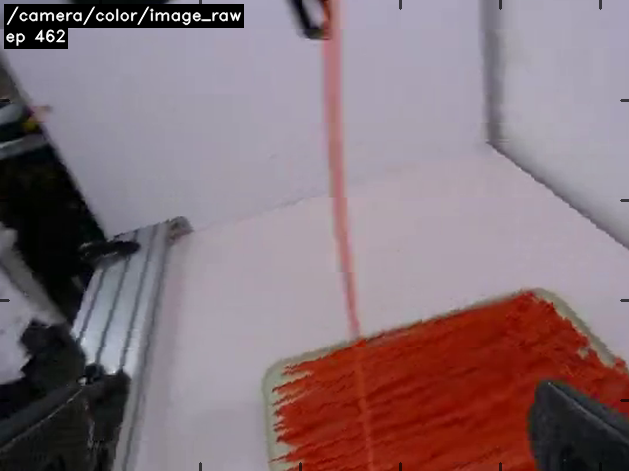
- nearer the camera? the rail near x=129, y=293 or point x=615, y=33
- Point x=615, y=33.
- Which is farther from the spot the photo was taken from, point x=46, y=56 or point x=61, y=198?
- Point x=61, y=198.
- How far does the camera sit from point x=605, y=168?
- 64.3cm.
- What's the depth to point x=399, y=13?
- 76.8cm.
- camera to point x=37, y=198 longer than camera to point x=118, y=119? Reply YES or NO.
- YES.
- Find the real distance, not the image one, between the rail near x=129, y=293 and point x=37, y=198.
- 127.5cm.
